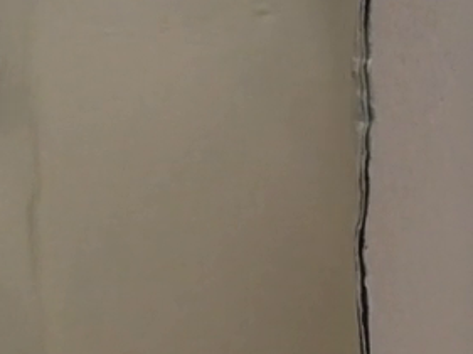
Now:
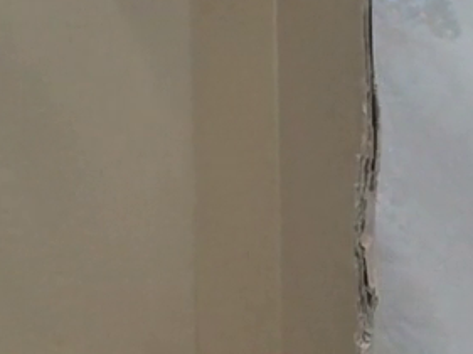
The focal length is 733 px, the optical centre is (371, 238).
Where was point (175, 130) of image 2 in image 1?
[277, 108]
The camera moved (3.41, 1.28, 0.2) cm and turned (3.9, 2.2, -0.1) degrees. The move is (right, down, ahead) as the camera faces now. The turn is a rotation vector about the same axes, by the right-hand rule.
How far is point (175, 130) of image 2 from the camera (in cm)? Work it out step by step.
Same point in image 1: (277, 108)
Lens distortion: small
Without the rotation = (277, 108) rotated by (-3.9, -2.2, 0.1) degrees = (249, 158)
Shift in x = 249 - 175 = 74 px
Pixels from centre = 249 - 371 = -122 px
Depth = (focal length * move right - pixels from centre * move ahead) / shift = (733 * 3.41 - (-122) * 0.2) / 74 = (2499.53 - (-24.4)) / 74 = 2523.93 / 74 = 34.1 cm
